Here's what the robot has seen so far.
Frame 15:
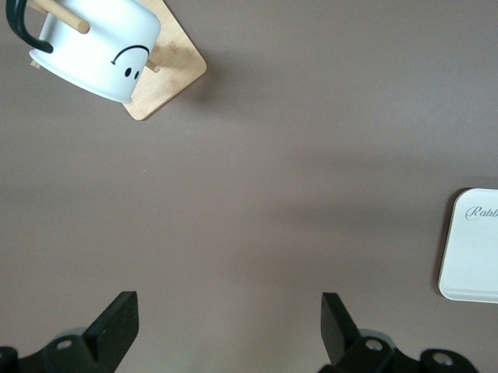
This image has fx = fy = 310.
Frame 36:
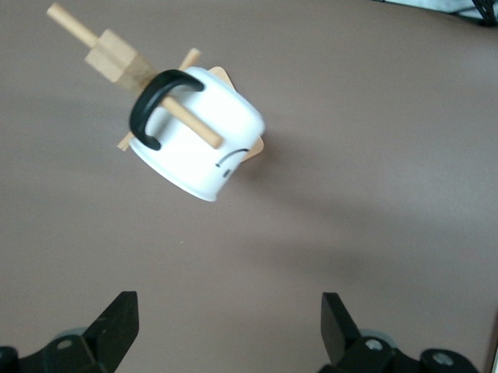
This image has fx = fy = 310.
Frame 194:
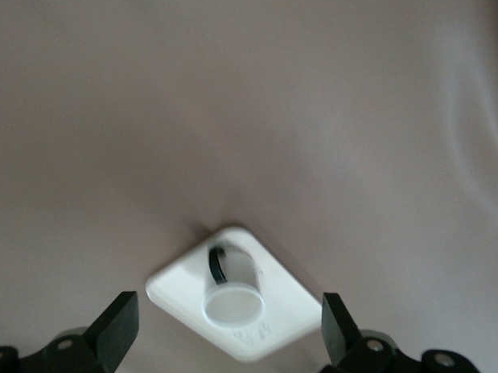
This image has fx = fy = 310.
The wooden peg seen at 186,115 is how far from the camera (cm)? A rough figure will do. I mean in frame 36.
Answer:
That's 22 cm.
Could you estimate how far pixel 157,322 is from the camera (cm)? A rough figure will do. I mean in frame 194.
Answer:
59 cm.
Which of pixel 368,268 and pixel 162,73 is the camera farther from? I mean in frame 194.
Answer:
I think pixel 368,268.
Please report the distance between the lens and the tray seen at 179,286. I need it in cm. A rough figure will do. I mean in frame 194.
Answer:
About 55 cm.
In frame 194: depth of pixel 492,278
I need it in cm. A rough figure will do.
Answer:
62 cm.
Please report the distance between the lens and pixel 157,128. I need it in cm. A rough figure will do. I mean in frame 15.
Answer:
Close to 57 cm.
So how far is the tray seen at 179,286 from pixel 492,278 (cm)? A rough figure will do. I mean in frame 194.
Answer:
62 cm or so.
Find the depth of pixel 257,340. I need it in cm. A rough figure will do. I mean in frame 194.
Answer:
Close to 64 cm.
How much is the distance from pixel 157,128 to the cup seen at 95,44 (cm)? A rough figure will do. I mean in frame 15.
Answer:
It's about 30 cm.
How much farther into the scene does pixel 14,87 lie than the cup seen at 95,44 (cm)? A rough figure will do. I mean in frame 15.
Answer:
Pixel 14,87 is 30 cm farther back.
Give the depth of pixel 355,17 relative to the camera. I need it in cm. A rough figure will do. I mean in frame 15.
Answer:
52 cm, roughly.
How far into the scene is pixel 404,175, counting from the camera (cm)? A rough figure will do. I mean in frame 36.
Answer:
I'd estimate 53 cm.
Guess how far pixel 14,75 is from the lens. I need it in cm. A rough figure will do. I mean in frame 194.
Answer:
The camera is 36 cm from pixel 14,75.
